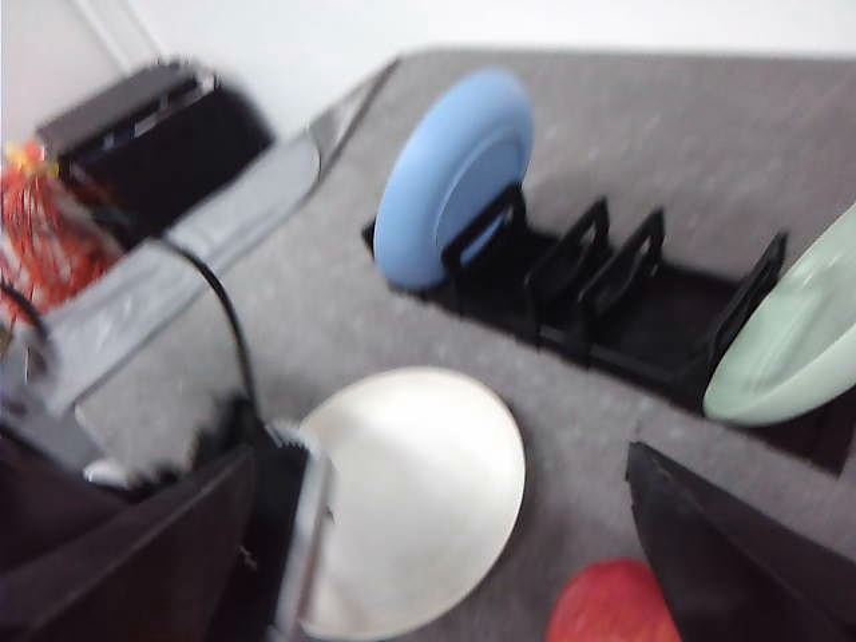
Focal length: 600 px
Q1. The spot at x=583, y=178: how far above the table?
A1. Relative to the table, the height of the spot at x=583, y=178 is 0.0 cm.

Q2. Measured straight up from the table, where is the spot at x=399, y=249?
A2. Relative to the table, the height of the spot at x=399, y=249 is 10.6 cm.

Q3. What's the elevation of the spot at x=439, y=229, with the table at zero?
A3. The spot at x=439, y=229 is 10.4 cm above the table.

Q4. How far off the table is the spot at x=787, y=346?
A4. The spot at x=787, y=346 is 2.7 cm above the table.

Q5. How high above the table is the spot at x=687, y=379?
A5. Measured up from the table, the spot at x=687, y=379 is at 2.3 cm.

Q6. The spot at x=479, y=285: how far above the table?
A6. Measured up from the table, the spot at x=479, y=285 is at 1.6 cm.

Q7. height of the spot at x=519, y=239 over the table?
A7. The spot at x=519, y=239 is 1.5 cm above the table.

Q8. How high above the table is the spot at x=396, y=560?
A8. The spot at x=396, y=560 is 0.0 cm above the table.

